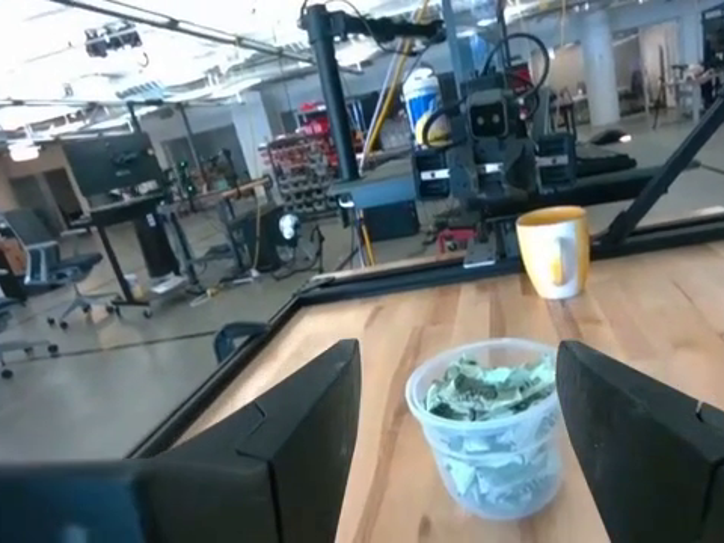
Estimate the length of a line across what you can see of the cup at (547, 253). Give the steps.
Real size ~ 6.6 cm
Edge pixels: (522, 257), (588, 248)
Size in pixels = sqrt((588 - 522)**2 + (257 - 248)**2) = 67 px
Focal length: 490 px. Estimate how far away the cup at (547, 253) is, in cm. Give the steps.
Distance = focal length * real size / size in pixels = 490 * 6.6 / 67 = 48.3 cm
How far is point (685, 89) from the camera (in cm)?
289.7
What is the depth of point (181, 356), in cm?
250.1
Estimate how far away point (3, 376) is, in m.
2.83
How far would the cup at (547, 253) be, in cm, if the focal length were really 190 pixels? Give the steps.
Distance = focal length * real size / size in pixels = 190 * 6.6 / 67 = 18.7 cm
